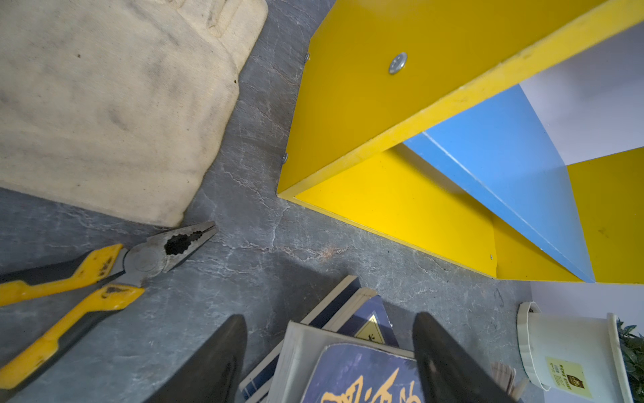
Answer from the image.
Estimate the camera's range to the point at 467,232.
41.6 cm
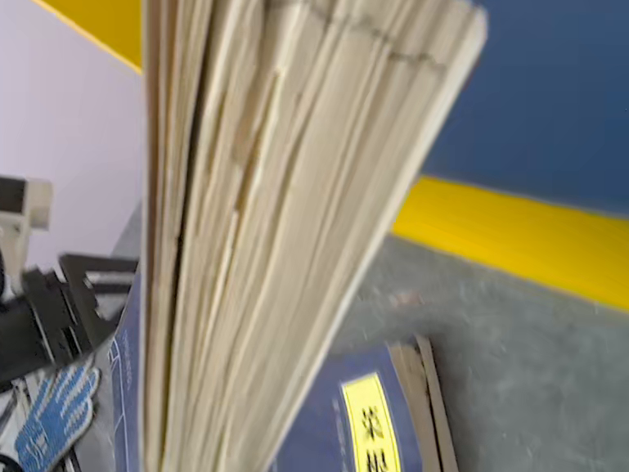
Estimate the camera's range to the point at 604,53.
20.8 cm
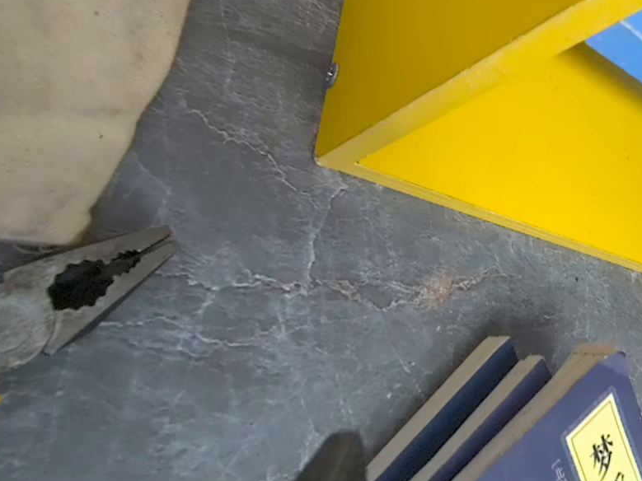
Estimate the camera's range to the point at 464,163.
25.8 cm
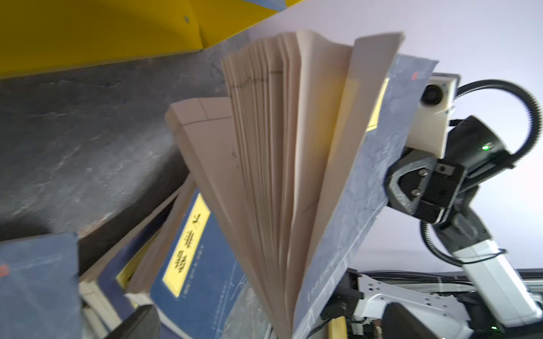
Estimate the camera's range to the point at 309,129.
9.1 cm
